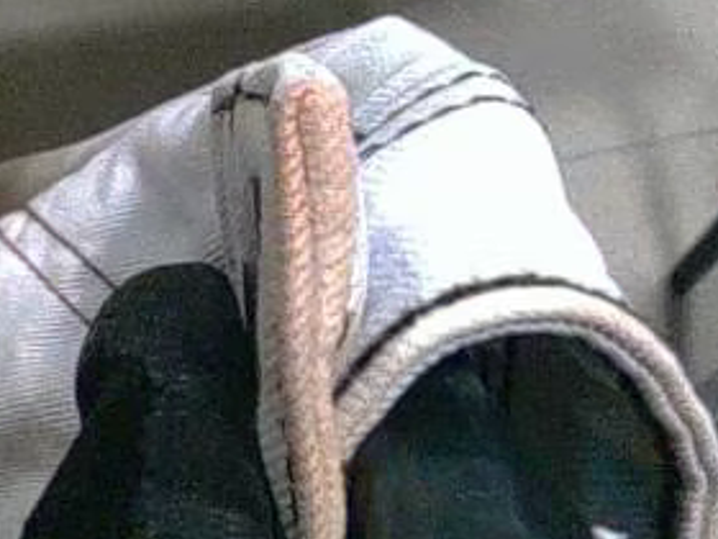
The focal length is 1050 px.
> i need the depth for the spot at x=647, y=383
77 millimeters
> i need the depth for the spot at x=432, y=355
69 millimeters
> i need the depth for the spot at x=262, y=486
64 millimeters
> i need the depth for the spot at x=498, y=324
71 millimeters
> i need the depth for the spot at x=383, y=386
67 millimeters
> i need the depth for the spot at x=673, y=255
1115 millimeters
